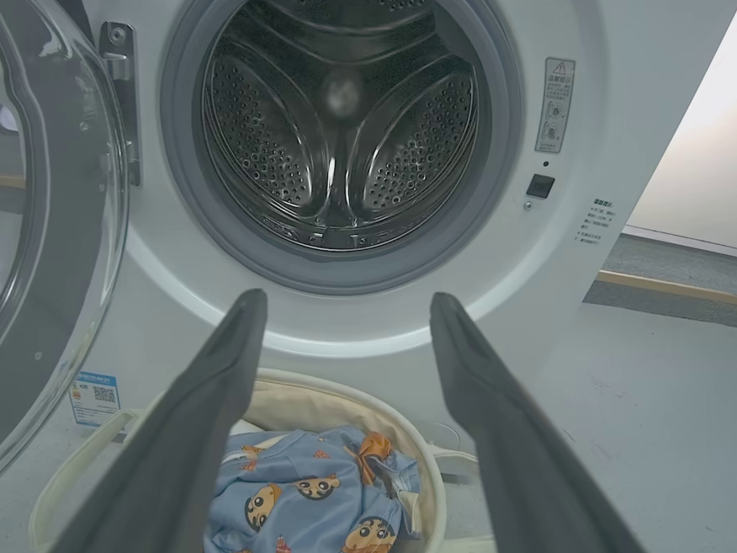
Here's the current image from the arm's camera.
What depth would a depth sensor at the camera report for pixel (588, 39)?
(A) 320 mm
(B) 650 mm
(A) 320 mm
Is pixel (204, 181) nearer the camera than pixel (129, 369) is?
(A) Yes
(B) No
(A) Yes
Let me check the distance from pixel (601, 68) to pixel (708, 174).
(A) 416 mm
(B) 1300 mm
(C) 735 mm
(B) 1300 mm
